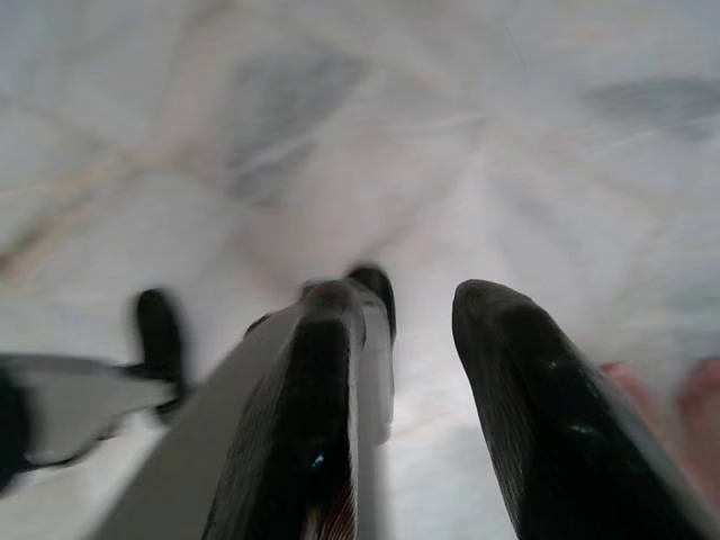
Query: Can you tell how far the point at <158, 302> is from the camera? Use millimeters. A rough figure will do.
Result: Roughly 619 mm from the viewpoint.
Query: Compute the norm of the vector from the point at <443, 179> to the point at <32, 114>. Use millimeters. A rough figure will do.
Result: Around 710 mm, point to point.
Query: Give the depth of the point at <419, 263> relative to the camera. Use millimeters. A rough figure will do.
Result: That's 621 mm.
Query: Please tell me the depth of the point at <443, 179> as seen from the camera. Use millimeters. A rough figure will do.
Result: Depth: 617 mm.
Query: How distant is the point at <124, 330> from the point at <158, 302>? Use millimeters. A rough figure will do.
Result: Around 88 mm.
Query: How far into the scene is the point at <231, 179>, counting from the camera? Use millimeters. A rough figure will do.
Result: The camera is 652 mm from the point at <231, 179>.
Query: Depth check: which is nearer the camera, the point at <32, 114> or the point at <143, 330>?
Result: That's the point at <143, 330>.
